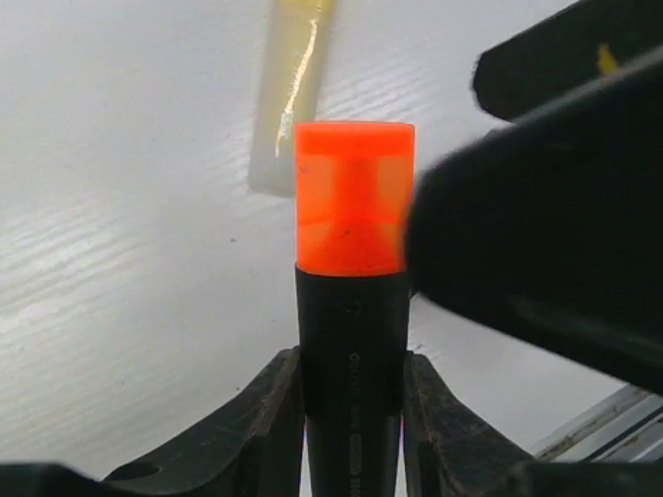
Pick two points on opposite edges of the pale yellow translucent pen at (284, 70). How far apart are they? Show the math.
Real span ≈ 2.7 cm
Endpoints: (262, 67), (323, 77)
Apparent span = √((323 - 262)² + (77 - 67)²) = 62 px
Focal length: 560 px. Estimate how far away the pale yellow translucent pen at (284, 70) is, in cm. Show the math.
Depth = focal length · real span / apparent span = 560 · 2.7 / 62 = 24.4 cm
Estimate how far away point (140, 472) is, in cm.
7.2
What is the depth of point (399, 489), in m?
0.27
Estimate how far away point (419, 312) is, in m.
0.27
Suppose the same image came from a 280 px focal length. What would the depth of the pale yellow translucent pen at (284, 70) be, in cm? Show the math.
Depth = focal length · real span / apparent span = 280 · 2.7 / 62 = 12.2 cm
